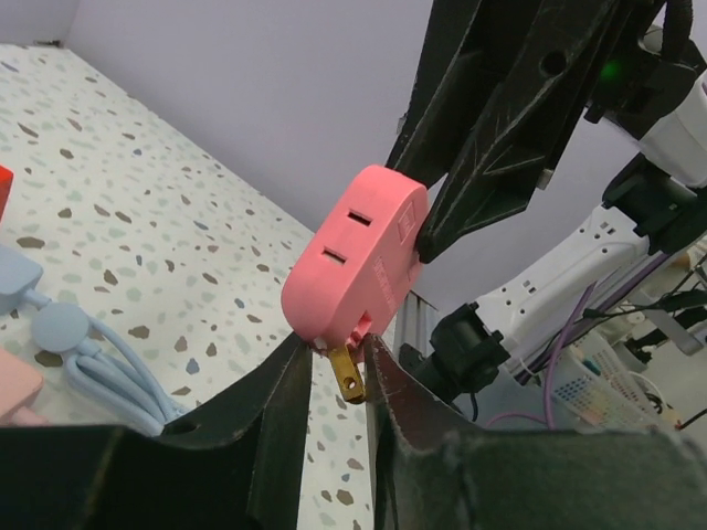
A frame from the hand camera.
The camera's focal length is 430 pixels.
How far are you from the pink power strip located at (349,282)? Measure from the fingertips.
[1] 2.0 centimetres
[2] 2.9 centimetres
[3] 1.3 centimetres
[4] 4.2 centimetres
4
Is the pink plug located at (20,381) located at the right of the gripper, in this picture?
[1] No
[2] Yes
1
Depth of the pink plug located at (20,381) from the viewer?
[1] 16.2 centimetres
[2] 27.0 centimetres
2
